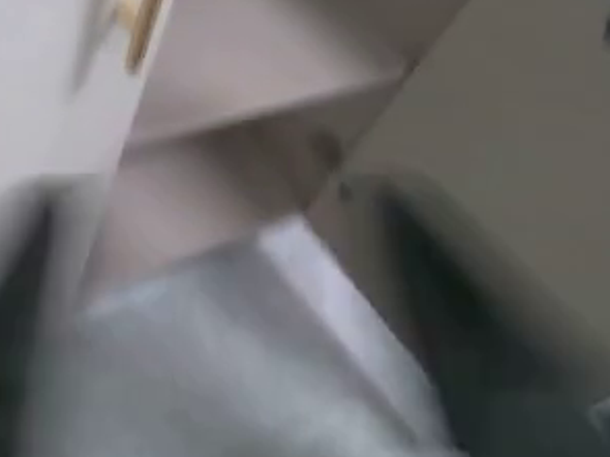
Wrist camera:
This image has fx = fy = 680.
Prompt: the depth at the spot at pixel [404, 160] in cm? A rough figure will do. Answer in JSON.
Response: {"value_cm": 81}

Prompt: In this picture, how far from the camera is the spot at pixel [21, 166] in cm? A rough figure will do. Answer in JSON.
Response: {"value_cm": 46}

Prompt: Is the spot at pixel [323, 290] or the spot at pixel [120, 352] the nearer one? Answer in JSON.
Response: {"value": "spot at pixel [120, 352]"}

Prompt: I want to know how far the spot at pixel [21, 166] is from the spot at pixel [120, 352]. Use cm. A rough figure will do. Answer in JSON.
Response: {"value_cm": 45}

Prompt: In three-dimensional space, how far apart are the spot at pixel [404, 160] and the spot at pixel [278, 253] in cm? A rough figure will do. Answer in JSON.
Response: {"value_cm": 31}

Prompt: which is nearer, the spot at pixel [218, 453] or the spot at pixel [278, 253]
Answer in JSON.
Response: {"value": "spot at pixel [218, 453]"}

